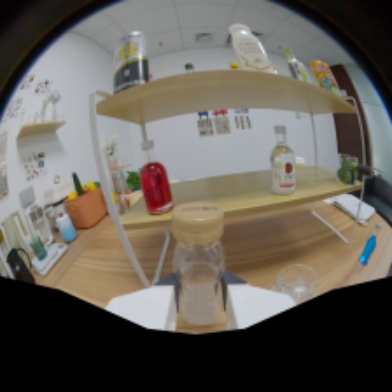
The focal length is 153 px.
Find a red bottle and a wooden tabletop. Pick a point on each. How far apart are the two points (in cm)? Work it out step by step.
Red bottle: at (156, 188), depth: about 19.0 cm
Wooden tabletop: at (263, 249), depth: about 31.6 cm
Difference in the image plane: about 24.5 cm
Depth difference = 31.6 - 19.0 = 12.6 cm
Straight-line distance = sqrt(difference in the image plane^2 + depth difference^2) = sqrt(24.5^2 + 12.6^2) = 27.6 cm
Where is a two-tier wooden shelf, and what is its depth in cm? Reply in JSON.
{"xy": [228, 88], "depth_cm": 16.8}
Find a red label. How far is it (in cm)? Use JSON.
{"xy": [282, 165], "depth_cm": 17.9}
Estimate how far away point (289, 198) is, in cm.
18.0
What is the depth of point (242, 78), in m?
0.130
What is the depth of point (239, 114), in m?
1.751
